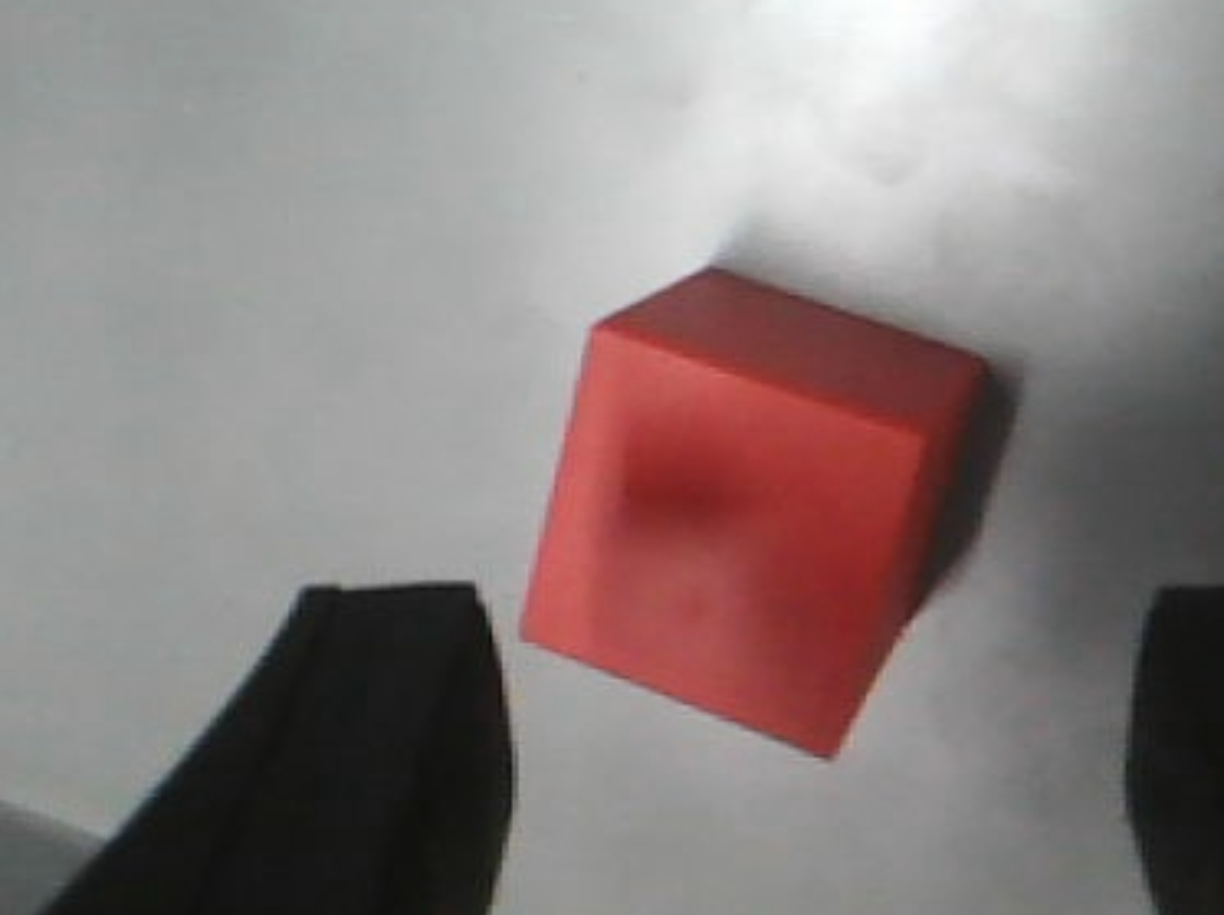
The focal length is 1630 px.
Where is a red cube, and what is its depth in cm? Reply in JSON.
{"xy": [762, 444], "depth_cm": 15.8}
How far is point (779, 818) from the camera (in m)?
0.197
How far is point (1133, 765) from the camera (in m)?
0.114
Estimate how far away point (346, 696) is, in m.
0.097
